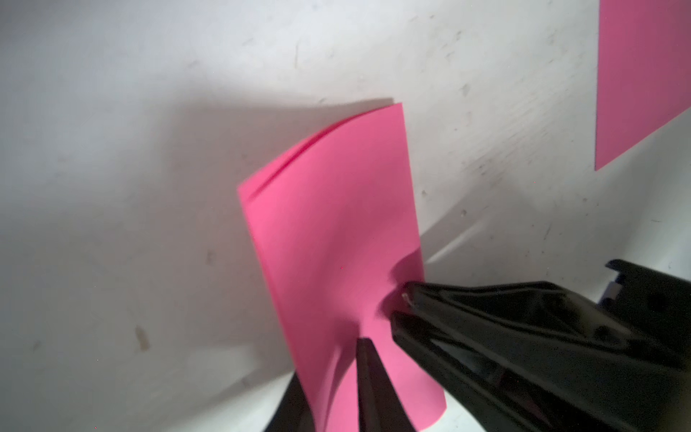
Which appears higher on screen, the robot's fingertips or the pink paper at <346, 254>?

the pink paper at <346, 254>

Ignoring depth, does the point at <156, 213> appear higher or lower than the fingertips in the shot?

higher

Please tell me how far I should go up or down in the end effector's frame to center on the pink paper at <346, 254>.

up: 1.4 inches

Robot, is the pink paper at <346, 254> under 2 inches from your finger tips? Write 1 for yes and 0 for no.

1

